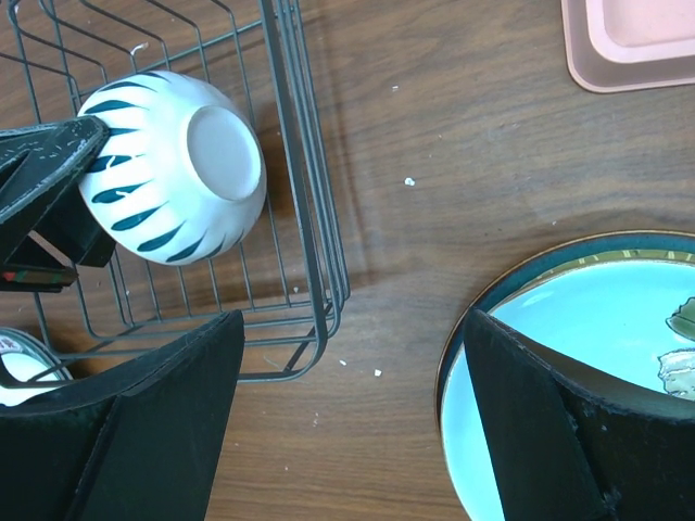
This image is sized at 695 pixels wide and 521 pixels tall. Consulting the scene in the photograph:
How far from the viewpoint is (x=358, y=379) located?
318 millimetres

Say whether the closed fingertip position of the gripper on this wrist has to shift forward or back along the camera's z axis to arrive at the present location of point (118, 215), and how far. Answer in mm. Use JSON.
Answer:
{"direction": "forward", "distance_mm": 58}

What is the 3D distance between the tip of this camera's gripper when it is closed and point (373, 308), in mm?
158

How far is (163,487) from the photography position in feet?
0.287

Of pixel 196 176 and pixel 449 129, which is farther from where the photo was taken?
pixel 449 129

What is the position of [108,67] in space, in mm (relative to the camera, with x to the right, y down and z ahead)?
(-210, -169, 357)

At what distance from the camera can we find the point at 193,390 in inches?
4.08

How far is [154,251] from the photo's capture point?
0.728ft

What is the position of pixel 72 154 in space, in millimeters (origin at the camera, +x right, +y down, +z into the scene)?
(-131, -52, 195)

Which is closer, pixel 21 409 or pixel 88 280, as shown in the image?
pixel 21 409

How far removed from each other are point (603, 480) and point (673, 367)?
198 mm

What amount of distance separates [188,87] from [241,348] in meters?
0.155

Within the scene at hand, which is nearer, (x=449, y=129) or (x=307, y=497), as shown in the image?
(x=449, y=129)

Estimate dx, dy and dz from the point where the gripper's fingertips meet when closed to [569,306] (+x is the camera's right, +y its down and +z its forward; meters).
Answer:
(0.114, 0.003, 0.074)

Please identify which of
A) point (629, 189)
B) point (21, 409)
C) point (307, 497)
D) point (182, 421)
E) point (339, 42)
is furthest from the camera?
point (307, 497)

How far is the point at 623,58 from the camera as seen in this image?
0.204 metres

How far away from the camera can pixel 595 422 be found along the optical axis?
0.219ft

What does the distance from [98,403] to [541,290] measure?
0.206m

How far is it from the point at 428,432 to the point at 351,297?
0.111m

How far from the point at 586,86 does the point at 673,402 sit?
0.228 meters

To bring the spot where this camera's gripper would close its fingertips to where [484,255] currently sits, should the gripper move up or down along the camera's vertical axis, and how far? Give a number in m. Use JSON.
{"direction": "up", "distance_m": 0.025}

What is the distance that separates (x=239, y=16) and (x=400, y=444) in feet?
1.101

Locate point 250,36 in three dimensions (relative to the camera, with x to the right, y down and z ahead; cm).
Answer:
(-7.7, -16.8, 30.9)

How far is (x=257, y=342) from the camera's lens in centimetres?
33.2

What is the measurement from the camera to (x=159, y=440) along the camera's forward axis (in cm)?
8.6

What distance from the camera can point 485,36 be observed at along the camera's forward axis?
25.7cm

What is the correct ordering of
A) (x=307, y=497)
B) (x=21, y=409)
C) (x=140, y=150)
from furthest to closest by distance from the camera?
(x=307, y=497) > (x=140, y=150) > (x=21, y=409)
